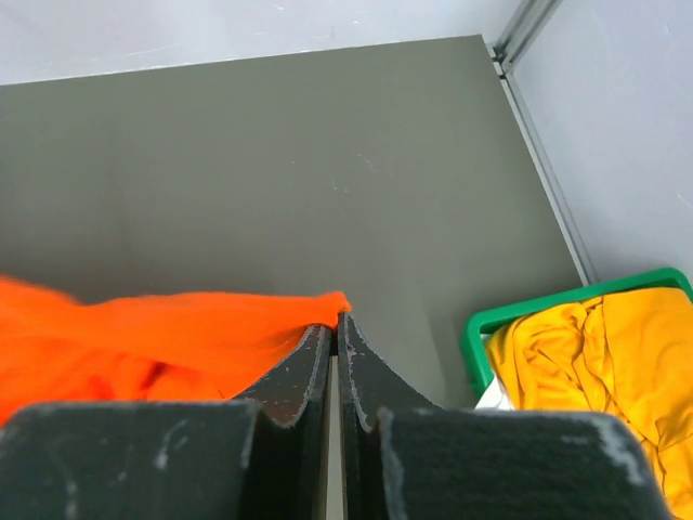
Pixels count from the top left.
Any idea how far pixel <368, 125> is from pixel <79, 504>?
[A] 7.2 in [B] 12.0 in [C] 20.1 in [D] 33.5 in
Answer: C
Estimate the distance that separates pixel <323, 178> and pixel <210, 121>.
[A] 9.0 in [B] 2.2 in [C] 3.5 in [D] 5.6 in
Answer: D
Find the real distance, not the image one, between pixel <483, 271> and pixel <174, 445>.
[A] 31.2 in [B] 6.5 in [C] 18.5 in [D] 10.9 in
Answer: C
Tell me the distance from the viewpoint to pixel <226, 263>.
[A] 9.1 in [B] 4.9 in [C] 17.1 in
Answer: C
Pixel <323, 178> vs pixel <174, 445>: is the first one nearer the camera?
[A] No [B] Yes
Answer: A
Between pixel <79, 504> and pixel <210, 121>, which is nearer the lens?
[A] pixel <210, 121> [B] pixel <79, 504>
Answer: B
How far off is pixel <483, 271> from whoever took this picture?
[A] 8.9 in [B] 18.5 in
Answer: B
